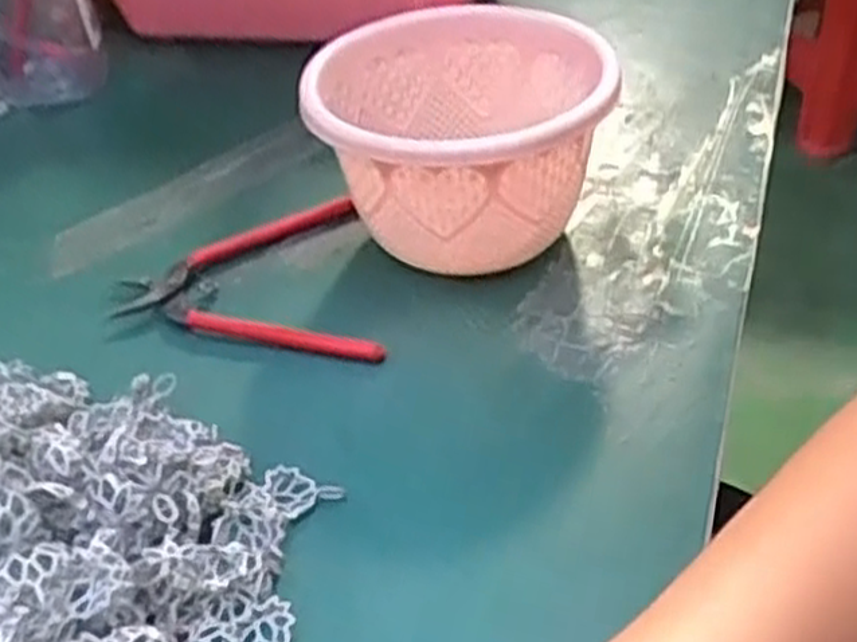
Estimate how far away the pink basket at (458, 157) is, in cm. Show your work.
Endpoints: (297, 99), (618, 99)
Actual size ≈ 16.1 cm
Size in pixels = 618 - 297 = 321 px
Focal length ≈ 990 px
Depth = focal length · actual size / size in pixels = 990 · 16.1 / 321 = 49.7 cm
